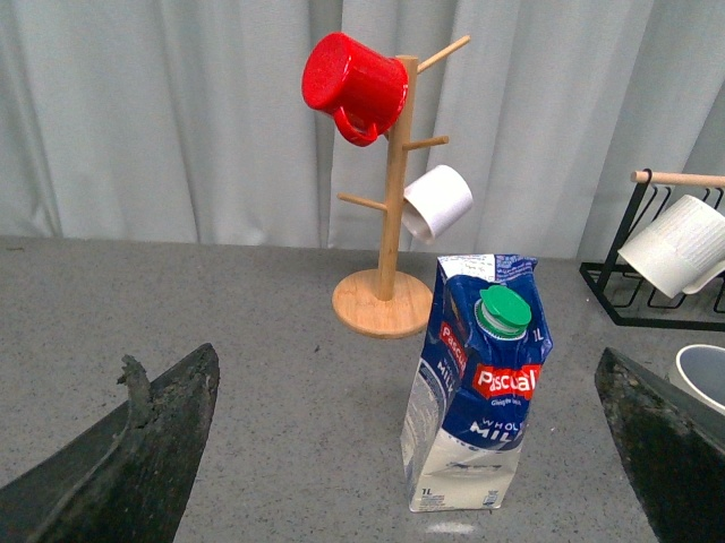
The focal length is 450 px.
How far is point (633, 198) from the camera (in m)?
0.554
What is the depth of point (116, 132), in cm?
59.7
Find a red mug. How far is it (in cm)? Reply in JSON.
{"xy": [354, 84], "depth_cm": 37.2}
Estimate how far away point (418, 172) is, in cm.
62.9
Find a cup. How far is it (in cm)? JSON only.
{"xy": [677, 253], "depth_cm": 50.5}
